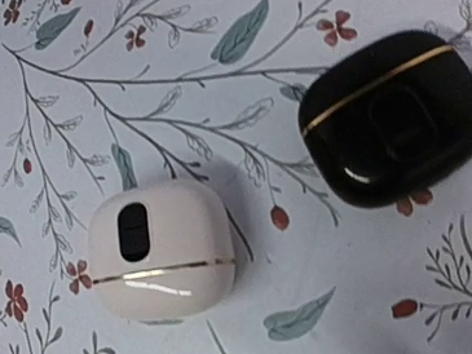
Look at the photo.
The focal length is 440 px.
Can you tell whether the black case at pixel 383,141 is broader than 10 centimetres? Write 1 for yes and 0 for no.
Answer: 0
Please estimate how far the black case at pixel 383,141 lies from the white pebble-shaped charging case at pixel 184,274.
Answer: 6.9 centimetres.
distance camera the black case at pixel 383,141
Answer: 11.6 centimetres.
